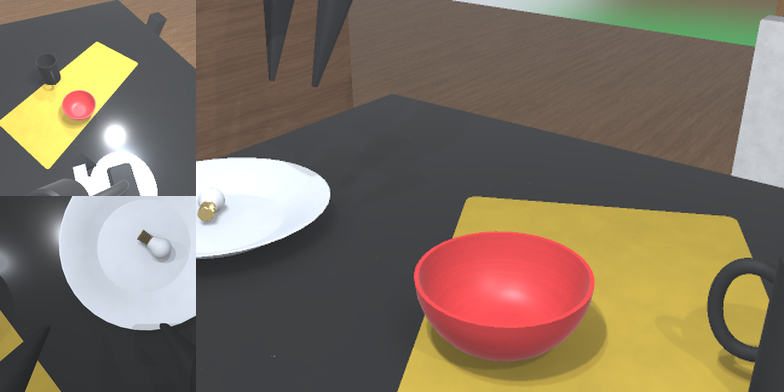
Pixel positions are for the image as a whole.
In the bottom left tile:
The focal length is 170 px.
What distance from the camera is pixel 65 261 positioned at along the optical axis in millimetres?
214

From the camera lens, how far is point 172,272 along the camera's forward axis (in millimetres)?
209

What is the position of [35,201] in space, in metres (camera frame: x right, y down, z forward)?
(-0.084, -0.125, 0.240)

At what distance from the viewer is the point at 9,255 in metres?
0.253

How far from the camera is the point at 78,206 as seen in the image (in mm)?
209

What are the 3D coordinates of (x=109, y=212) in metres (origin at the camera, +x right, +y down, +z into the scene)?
(0.014, -0.101, 0.218)

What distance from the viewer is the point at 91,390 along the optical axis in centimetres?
24.4

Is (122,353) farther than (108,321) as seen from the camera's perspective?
Yes

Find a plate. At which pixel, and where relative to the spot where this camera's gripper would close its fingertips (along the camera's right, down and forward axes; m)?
[130, 268], offset (0.037, -0.052, 0.112)

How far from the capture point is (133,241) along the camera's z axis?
21.5cm

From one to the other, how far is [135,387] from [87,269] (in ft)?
0.558

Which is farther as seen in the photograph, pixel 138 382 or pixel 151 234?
pixel 138 382

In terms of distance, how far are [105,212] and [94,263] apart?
0.211ft

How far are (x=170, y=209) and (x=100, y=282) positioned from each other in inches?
4.78

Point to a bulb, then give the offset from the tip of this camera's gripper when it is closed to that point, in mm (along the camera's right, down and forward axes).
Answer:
(155, 244), offset (60, -74, 85)

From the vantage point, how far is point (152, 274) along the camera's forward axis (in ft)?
0.702

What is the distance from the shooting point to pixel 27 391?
263 millimetres

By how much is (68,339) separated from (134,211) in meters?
0.189
